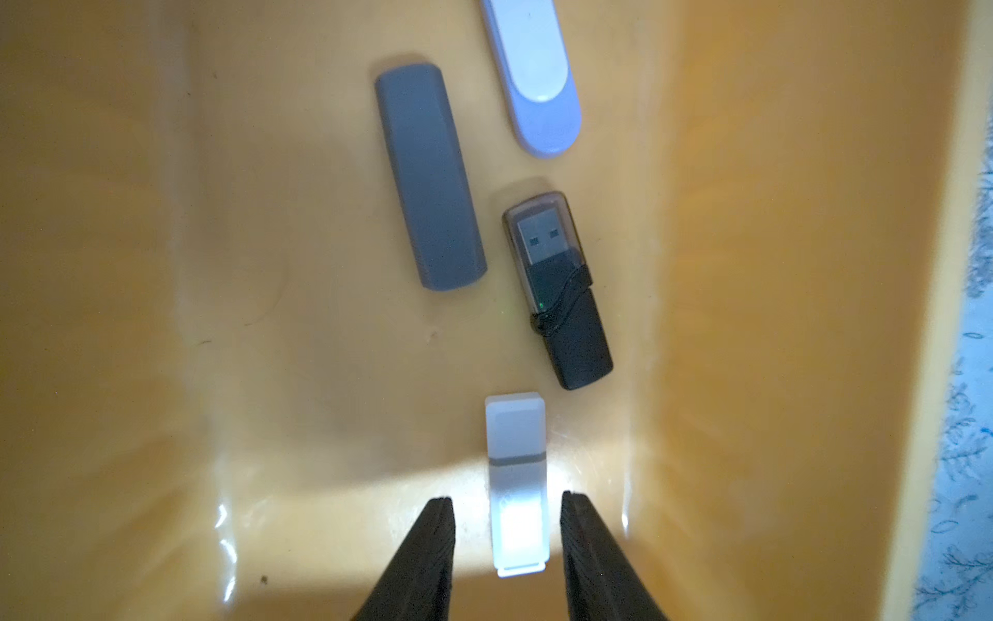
Question: How wide is the white flash drive near (515,446) where the fingers would close on it?
[A] 29 millimetres [B] 18 millimetres [C] 74 millimetres [D] 46 millimetres
Answer: [B]

Question: How far does the lilac drive near (536,81) sit from the grey drive near (427,177)?
[A] 11 millimetres [B] 70 millimetres [C] 20 millimetres [D] 37 millimetres
Answer: [D]

Question: Looking at this photo, what's the depth of the grey drive near (427,177)?
[A] 93 millimetres [B] 191 millimetres [C] 45 millimetres [D] 395 millimetres
Answer: [A]

Question: Camera-to-lilac drive near (536,81) range?
[A] 93 millimetres [B] 47 millimetres [C] 33 millimetres [D] 66 millimetres
Answer: [A]

Question: Length of the white flash drive near (515,446)?
[A] 33 millimetres [B] 58 millimetres
Answer: [B]

Question: How far back from the lens is the black drive near (570,316)?
[A] 360 millimetres [B] 102 millimetres [C] 192 millimetres [D] 54 millimetres
Answer: [B]

